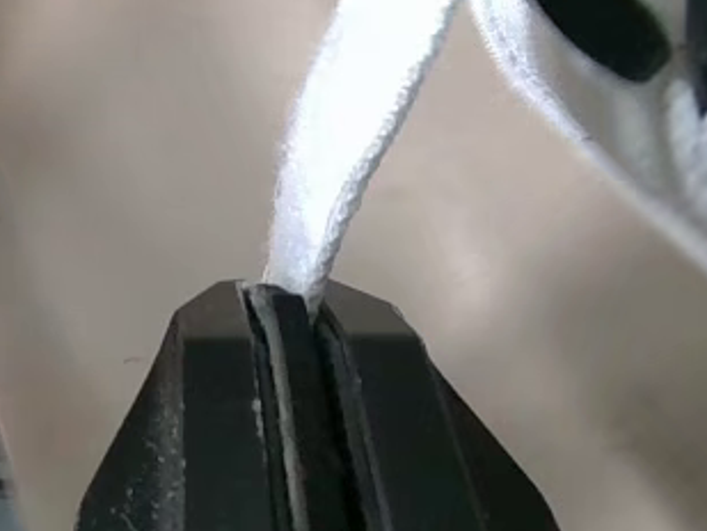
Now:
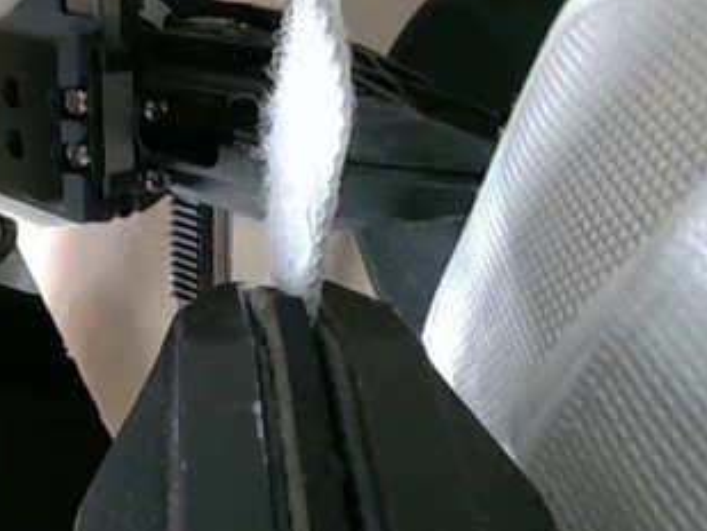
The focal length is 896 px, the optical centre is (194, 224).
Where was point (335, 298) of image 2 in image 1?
on the gripper
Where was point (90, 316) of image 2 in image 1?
out of view
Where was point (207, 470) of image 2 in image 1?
on the gripper
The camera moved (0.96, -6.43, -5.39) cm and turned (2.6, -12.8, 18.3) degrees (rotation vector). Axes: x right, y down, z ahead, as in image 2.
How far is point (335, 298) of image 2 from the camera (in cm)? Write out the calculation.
Same point in image 1: it moves with the camera, so can't triangulate
Depth by eye ≈ 8.4 cm
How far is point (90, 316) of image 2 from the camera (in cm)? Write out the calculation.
Same point in image 1: out of view, so can't triangulate
Depth by eye ≈ 37.1 cm
